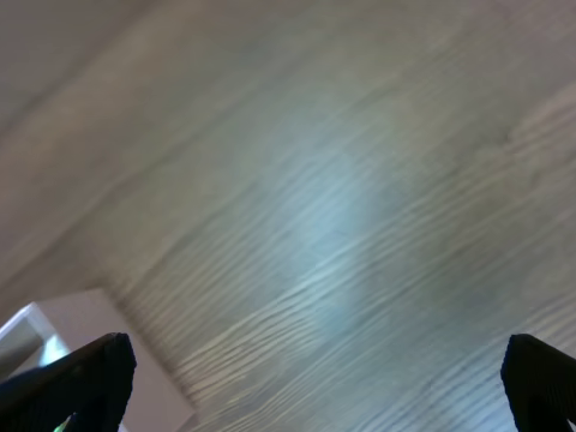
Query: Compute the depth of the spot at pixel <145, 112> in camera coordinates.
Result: 0.480 meters
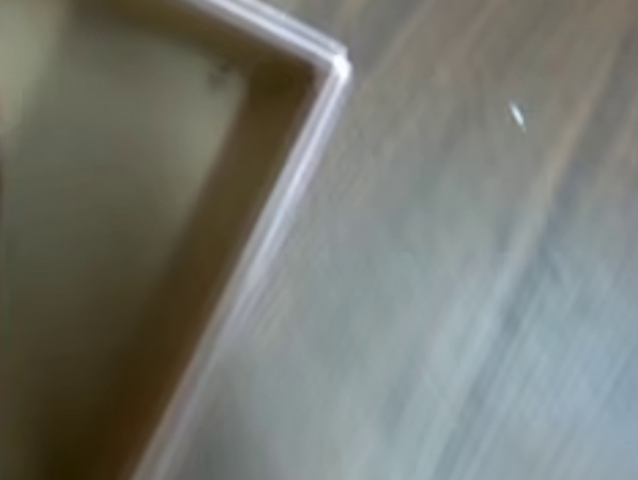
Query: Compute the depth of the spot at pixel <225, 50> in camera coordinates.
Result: 0.298 meters
